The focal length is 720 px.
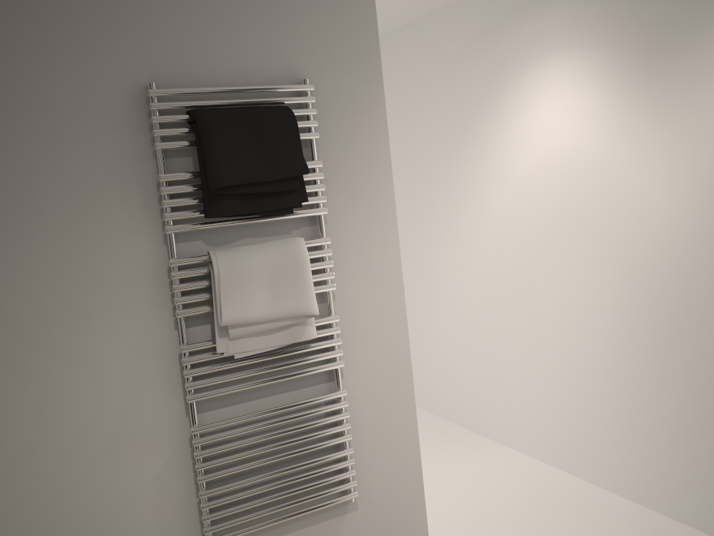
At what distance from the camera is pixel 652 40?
2.84m

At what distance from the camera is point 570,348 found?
355cm

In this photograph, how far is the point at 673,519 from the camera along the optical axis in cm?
314

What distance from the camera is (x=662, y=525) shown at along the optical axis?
3098 mm

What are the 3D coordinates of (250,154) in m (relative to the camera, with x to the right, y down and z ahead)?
(-0.28, -0.30, 1.92)

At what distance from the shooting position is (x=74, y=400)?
1.88m

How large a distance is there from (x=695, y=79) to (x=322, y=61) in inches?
59.4

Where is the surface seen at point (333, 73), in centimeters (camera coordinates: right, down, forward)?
(-7, -59, 215)

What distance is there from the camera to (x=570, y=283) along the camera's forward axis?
348 centimetres

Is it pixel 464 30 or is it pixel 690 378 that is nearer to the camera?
pixel 690 378

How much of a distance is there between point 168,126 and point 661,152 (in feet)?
6.53

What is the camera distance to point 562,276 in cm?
352

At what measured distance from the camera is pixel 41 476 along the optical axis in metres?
1.86

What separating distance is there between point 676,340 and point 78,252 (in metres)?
2.35

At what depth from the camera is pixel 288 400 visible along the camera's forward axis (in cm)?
215

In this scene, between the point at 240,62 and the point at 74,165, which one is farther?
the point at 240,62

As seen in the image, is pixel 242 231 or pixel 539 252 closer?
pixel 242 231

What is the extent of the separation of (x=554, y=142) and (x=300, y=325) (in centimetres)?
192

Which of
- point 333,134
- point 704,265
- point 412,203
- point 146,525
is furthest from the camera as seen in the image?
point 412,203

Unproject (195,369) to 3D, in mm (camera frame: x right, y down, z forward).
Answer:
(-438, 275, 1974)

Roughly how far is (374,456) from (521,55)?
221cm

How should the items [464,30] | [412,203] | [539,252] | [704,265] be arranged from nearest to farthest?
[704,265] < [539,252] < [464,30] < [412,203]

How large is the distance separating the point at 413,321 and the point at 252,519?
293cm
